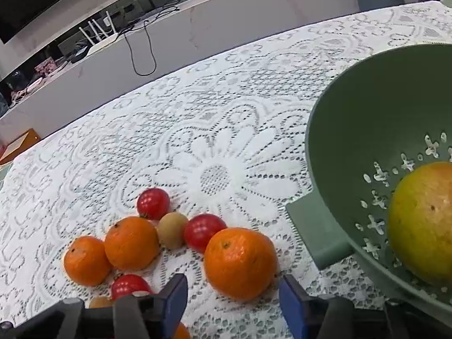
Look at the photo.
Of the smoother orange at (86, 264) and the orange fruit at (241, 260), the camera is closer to the orange fruit.
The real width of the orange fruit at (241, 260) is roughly 4.5 cm.
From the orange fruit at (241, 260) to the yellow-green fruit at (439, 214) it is 10.8 cm.
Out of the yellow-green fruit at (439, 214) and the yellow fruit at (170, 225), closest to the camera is the yellow-green fruit.
